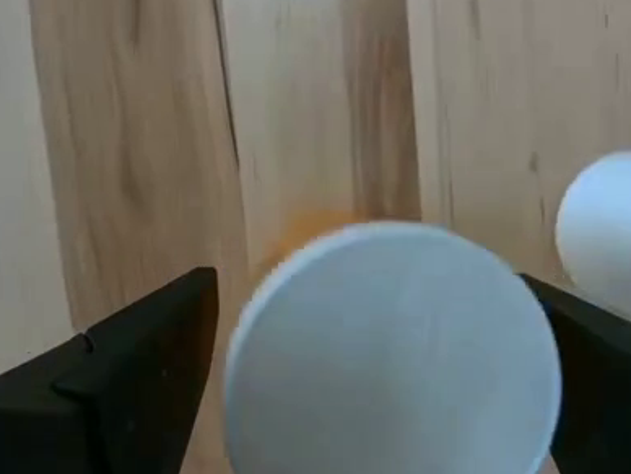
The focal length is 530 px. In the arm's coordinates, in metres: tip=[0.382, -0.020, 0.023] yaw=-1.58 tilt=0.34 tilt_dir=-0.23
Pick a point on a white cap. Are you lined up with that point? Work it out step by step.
White cap: at (391, 354)
Spot straight below the gripper: (369, 300)
Offset right in the image ≈ -0.004 m
Offset up in the image ≈ 0.001 m
Image right, in the arm's axes = (cos(yaw), sin(yaw)) = (cos(-1.58), sin(-1.58)) = (-0.009, -1.000)
Image up, in the arm's axes = (-sin(yaw), cos(yaw)) = (1.000, -0.009)
Move = offset right × image right + offset up × image up = -0.004 × (-0.009, -1.000) + 0.001 × (1.000, -0.009) = (0.001, 0.004) m
Target = tip + move = (0.382, -0.020) + (0.001, 0.004) = (0.383, -0.016) m
Length of the move = √(0.001² + 0.004²) = 0.004 m
Lined up (within 0.02 m)? 0.004 < 0.02, so yes
